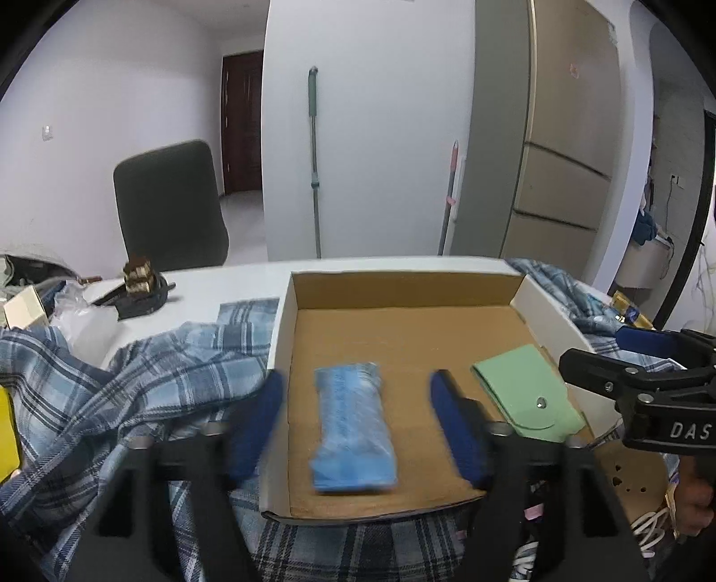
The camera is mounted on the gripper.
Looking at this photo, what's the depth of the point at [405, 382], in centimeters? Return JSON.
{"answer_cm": 19.1}
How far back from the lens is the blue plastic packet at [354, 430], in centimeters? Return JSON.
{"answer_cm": 13.0}
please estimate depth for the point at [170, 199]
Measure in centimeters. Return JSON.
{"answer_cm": 68.3}
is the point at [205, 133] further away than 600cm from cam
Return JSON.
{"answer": false}
